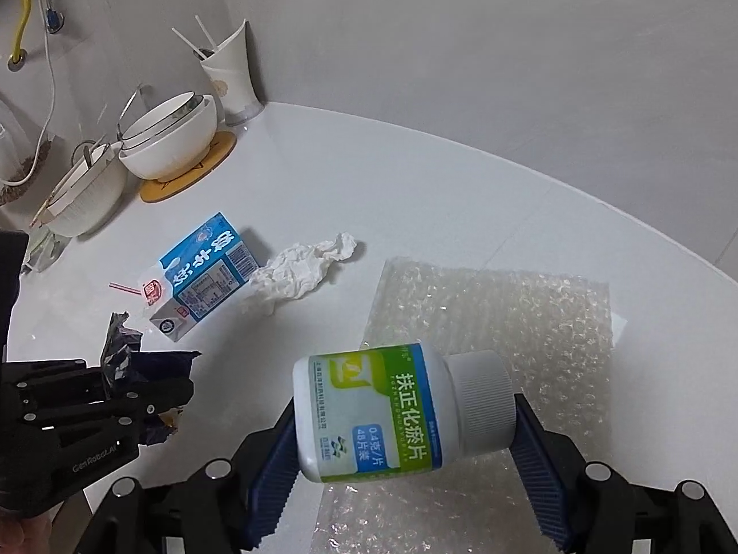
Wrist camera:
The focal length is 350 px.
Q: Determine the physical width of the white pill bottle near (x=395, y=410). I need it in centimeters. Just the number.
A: 3.8
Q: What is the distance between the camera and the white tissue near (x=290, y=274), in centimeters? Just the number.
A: 27.0
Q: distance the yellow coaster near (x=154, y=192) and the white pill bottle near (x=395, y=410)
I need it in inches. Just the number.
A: 21.9
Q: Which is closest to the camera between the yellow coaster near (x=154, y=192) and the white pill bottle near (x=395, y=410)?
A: white pill bottle
